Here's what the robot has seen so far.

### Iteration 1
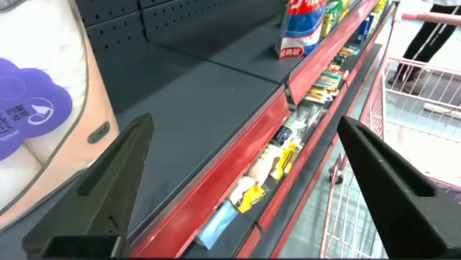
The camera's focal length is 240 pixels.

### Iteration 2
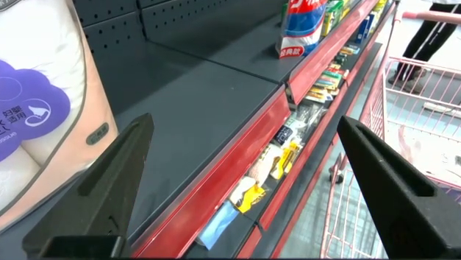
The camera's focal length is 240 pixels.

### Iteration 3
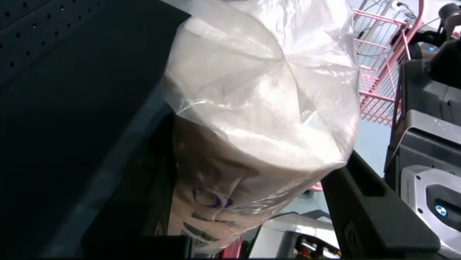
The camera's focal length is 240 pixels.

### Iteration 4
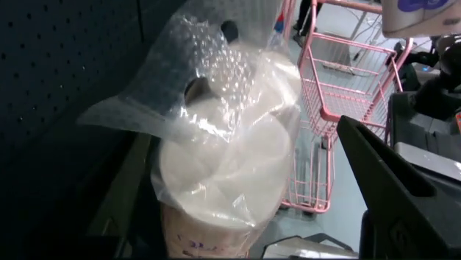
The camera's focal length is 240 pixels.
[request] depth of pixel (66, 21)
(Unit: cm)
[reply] 32.2
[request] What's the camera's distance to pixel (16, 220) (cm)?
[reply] 25.5
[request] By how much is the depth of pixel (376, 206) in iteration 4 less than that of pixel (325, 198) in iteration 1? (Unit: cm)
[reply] 112.5
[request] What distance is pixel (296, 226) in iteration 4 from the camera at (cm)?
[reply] 119.0
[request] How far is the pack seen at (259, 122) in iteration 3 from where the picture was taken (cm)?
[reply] 7.8
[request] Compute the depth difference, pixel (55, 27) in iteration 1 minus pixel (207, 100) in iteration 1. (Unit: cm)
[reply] -15.2
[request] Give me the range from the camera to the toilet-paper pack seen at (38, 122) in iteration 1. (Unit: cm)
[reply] 18.3
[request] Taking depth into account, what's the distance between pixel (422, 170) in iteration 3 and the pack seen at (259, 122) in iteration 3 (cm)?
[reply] 42.7
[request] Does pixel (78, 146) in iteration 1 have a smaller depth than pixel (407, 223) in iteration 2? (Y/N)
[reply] N
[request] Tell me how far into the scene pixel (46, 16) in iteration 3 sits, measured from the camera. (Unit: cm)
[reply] 30.7
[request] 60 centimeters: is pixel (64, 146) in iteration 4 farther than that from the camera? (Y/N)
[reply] N
